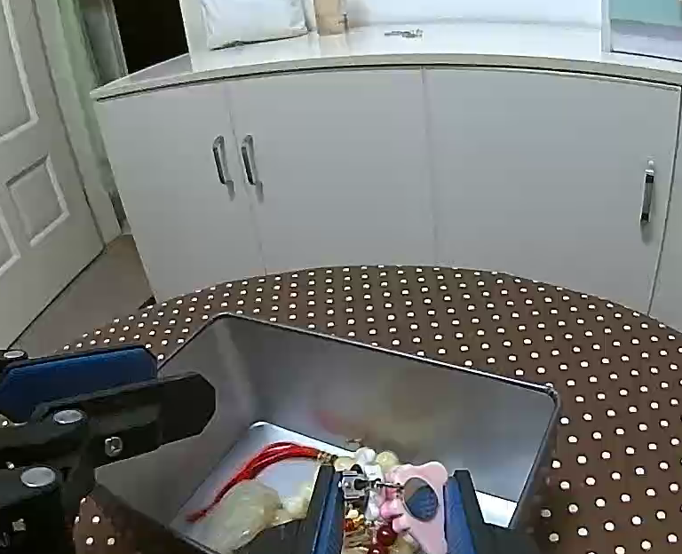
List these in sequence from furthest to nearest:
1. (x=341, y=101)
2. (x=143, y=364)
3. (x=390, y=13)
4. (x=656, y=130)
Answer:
(x=390, y=13) → (x=341, y=101) → (x=656, y=130) → (x=143, y=364)

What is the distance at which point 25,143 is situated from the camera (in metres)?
1.765

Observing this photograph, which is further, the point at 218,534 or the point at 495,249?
the point at 495,249

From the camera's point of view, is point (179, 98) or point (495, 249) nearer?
point (495, 249)

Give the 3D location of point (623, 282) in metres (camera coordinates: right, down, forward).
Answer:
(0.437, -0.001, 0.781)

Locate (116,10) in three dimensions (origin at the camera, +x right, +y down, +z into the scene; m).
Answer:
(-0.988, -1.189, 2.077)

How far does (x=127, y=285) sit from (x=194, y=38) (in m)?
0.918

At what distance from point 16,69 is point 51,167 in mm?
418

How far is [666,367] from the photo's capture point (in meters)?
0.244

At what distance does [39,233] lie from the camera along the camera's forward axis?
1866mm

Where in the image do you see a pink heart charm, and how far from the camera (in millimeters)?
(424, 504), 185 millimeters

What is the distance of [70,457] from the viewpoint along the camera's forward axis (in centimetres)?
10.0

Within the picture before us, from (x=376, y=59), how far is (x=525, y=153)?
0.263 meters

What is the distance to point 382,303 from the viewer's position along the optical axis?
329 mm

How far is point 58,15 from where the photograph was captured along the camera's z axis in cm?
181.1

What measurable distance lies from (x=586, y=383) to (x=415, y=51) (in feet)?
2.181

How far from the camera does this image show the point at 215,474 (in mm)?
231

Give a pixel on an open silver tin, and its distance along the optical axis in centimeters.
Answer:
(389, 361), 18.8 centimeters

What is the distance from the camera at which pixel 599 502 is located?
0.189 m

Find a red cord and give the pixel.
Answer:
[275, 455]
